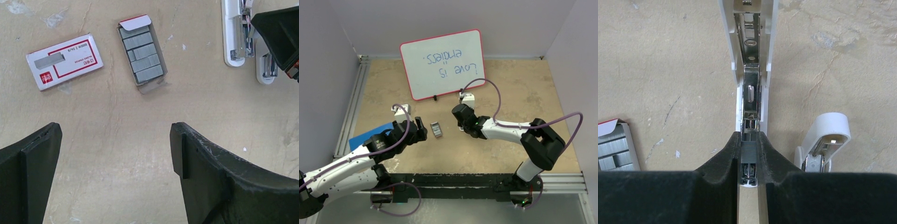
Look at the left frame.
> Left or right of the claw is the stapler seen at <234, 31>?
right
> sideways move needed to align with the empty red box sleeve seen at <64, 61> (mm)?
left 59 millimeters
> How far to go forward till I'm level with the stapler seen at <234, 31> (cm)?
about 18.5 centimeters
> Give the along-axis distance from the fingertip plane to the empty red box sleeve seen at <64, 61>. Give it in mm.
about 104 millimeters
